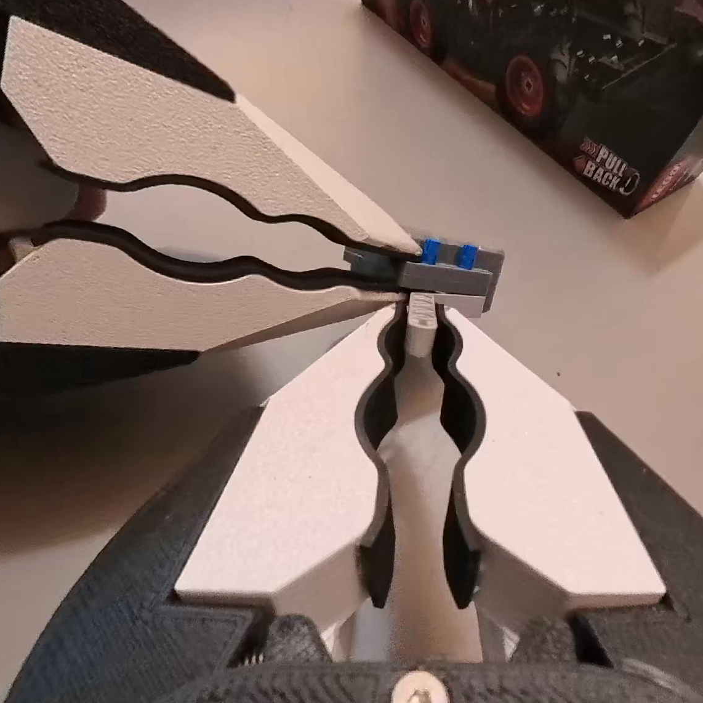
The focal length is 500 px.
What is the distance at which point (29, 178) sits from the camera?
133mm

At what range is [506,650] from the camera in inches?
5.87

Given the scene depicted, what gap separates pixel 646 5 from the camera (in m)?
0.221

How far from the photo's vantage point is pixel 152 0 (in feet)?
1.110

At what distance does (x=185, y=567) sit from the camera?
7.0cm

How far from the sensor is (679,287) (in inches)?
9.83

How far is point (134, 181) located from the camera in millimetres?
117

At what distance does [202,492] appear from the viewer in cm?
8.1

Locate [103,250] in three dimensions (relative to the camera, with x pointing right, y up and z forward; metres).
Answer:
(-0.053, 0.022, 0.119)

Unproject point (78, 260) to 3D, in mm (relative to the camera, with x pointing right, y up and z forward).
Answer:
(-58, 20, 118)

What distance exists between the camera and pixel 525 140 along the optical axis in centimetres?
30.9

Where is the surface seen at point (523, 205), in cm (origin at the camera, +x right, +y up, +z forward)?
(10.0, 8.3, 27.3)

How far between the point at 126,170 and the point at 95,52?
0.022 m

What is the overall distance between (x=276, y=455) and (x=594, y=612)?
0.053 meters
